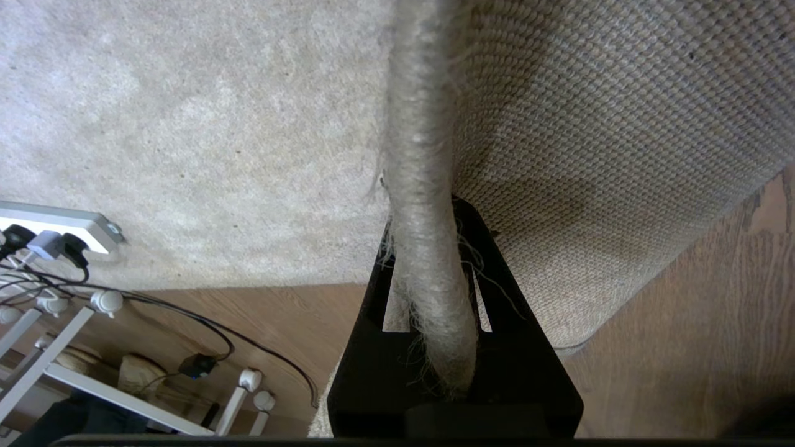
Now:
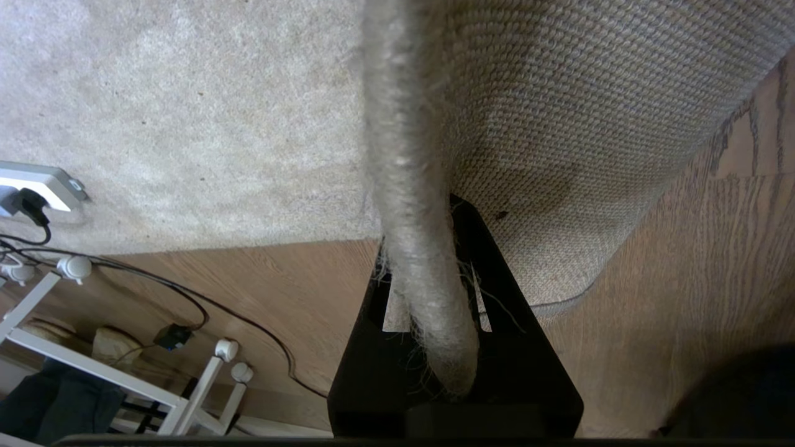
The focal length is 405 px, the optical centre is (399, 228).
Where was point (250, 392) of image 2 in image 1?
[271, 419]
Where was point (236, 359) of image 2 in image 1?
[259, 388]
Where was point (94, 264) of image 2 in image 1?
[125, 298]
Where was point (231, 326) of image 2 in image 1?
[256, 356]
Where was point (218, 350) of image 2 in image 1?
[243, 380]
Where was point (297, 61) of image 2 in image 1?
[333, 125]
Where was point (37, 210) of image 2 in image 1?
[78, 253]
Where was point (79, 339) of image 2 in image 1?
[106, 365]
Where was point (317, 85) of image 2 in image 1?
[351, 146]
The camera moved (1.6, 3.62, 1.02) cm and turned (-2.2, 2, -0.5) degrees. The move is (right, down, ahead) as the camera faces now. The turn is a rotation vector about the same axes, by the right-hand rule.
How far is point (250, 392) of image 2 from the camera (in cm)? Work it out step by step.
In image 1: (271, 419)
Lens distortion: small
With the camera's turn undone = (271, 419) rotated by (2.2, -2, 0.5) degrees = (256, 401)
Disparity in y = 401 - 392 = 9 px, too small to triangulate
Estimated depth ~ 139.1 cm
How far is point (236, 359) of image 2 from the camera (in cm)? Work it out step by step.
In image 1: (259, 388)
Lens distortion: small
With the camera's turn undone = (259, 388) rotated by (2.2, -2, 0.5) degrees = (244, 371)
Disparity in y = 371 - 359 = 12 px
Pixels from centre = 371 - 228 = 143 px
Depth = (focal length * move down - pixels from centre * move ahead) / disparity = (405 * 3.62 - 143 * 1.02) / 12 = (1466.1 - 145.86) / 12 = 1320.24 / 12 = 110.0 cm
